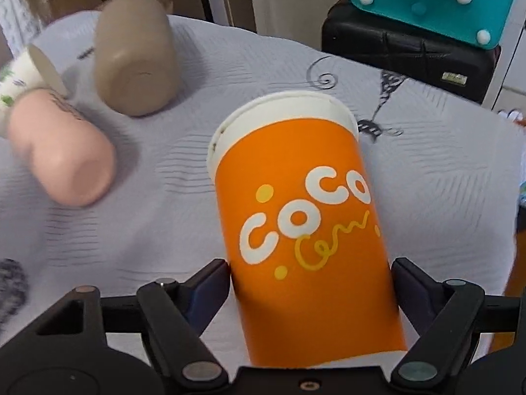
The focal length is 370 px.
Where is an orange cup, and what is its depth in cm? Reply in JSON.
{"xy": [308, 258], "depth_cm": 11.9}
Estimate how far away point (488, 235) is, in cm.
22.0
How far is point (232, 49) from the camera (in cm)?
32.6
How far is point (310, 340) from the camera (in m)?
0.114
